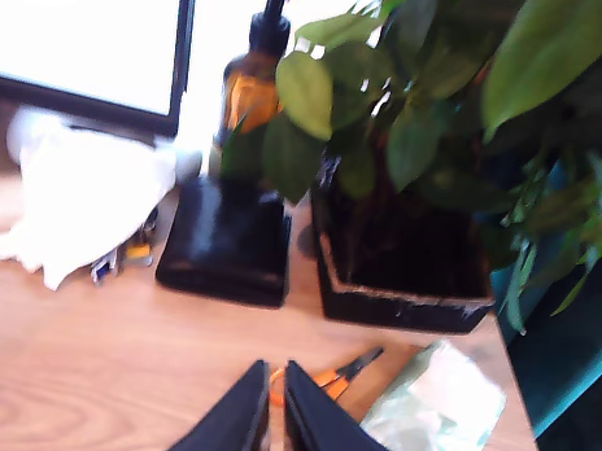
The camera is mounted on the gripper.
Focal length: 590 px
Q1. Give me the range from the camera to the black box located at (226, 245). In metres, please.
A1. 0.44m

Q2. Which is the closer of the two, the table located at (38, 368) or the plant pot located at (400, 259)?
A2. the table

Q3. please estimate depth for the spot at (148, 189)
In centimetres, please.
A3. 43cm

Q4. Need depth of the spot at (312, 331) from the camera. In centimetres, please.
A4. 43cm

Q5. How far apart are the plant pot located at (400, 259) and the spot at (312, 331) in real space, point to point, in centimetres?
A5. 11cm

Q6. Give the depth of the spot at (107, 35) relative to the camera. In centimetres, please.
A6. 34cm

